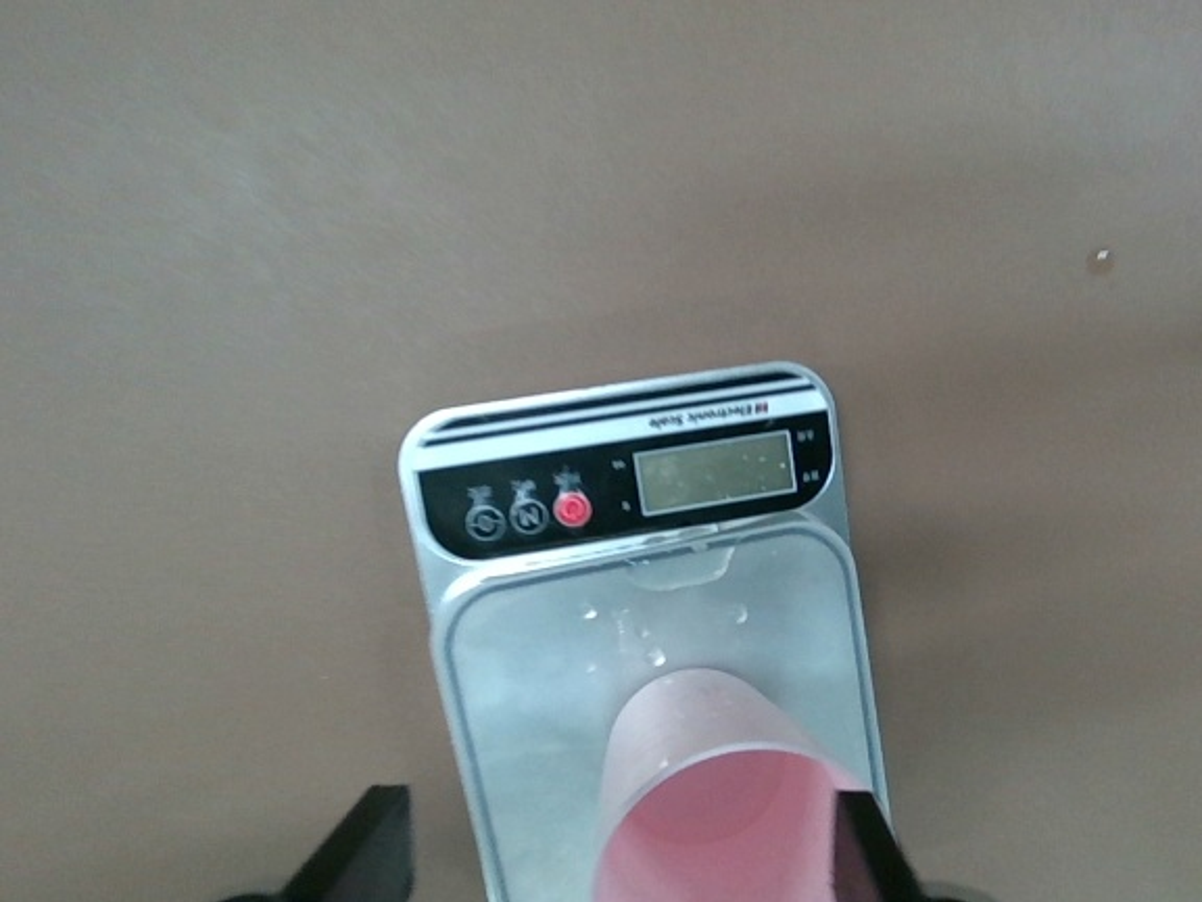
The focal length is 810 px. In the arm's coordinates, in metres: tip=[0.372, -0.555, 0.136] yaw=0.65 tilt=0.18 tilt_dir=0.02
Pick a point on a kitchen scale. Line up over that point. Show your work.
Kitchen scale: pixel (522, 692)
Where the gripper would land: (596, 640)
Error right in the picture ≈ -0.025 m
Error up in the picture ≈ -0.015 m
Picture right, in the arm's axes = (cos(yaw), sin(yaw)) = (cos(0.65), sin(0.65)) = (0.796, 0.605)
Picture up, in the arm's axes = (-sin(yaw), cos(yaw)) = (-0.605, 0.796)
Move = error right · picture right + error up · picture up = -0.025 · (0.796, 0.605) + (-0.015) · (-0.605, 0.796) = (-0.011, -0.027) m
Target = tip + move = (0.372, -0.555) + (-0.011, -0.027) = (0.361, -0.582) m
Distance to move = √((-0.011)² + (-0.027)²) = 0.029 m
Already lined up (within 0.02 m)? 0.029 ≥ 0.02, so no
